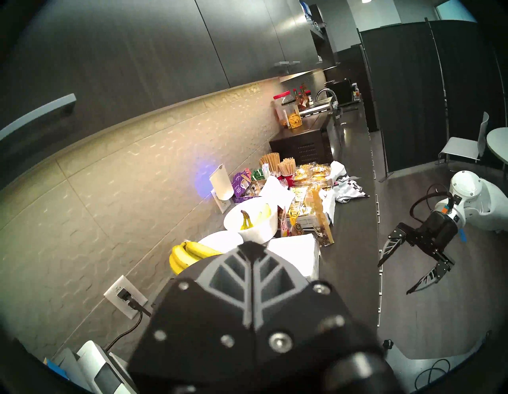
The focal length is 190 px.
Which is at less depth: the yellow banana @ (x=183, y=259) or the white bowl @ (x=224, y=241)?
The yellow banana
